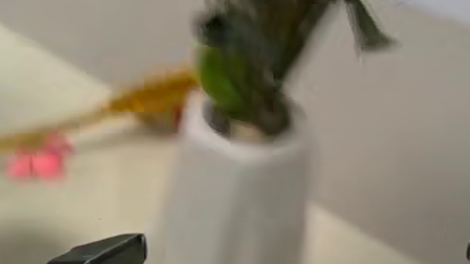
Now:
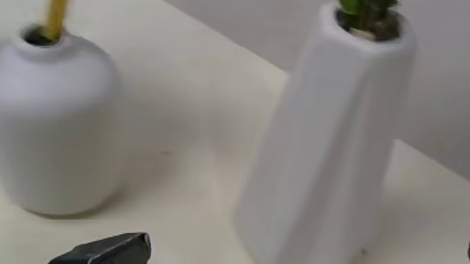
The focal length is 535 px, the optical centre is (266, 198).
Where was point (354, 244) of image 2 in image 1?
out of view
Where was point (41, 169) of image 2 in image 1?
out of view
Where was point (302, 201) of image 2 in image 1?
out of view
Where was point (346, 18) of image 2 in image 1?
[226, 113]
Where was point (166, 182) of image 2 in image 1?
out of view
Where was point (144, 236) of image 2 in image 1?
on the gripper
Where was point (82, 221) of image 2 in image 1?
out of view
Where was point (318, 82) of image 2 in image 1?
[195, 192]
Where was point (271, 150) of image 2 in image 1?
out of view
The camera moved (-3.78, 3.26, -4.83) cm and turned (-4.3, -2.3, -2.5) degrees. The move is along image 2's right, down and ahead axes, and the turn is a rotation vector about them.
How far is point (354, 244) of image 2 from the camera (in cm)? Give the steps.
In image 1: out of view, so can't triangulate
Depth by eye ≈ 28.2 cm
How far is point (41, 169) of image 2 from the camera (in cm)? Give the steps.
In image 1: out of view, so can't triangulate
Depth by eye ≈ 27.1 cm
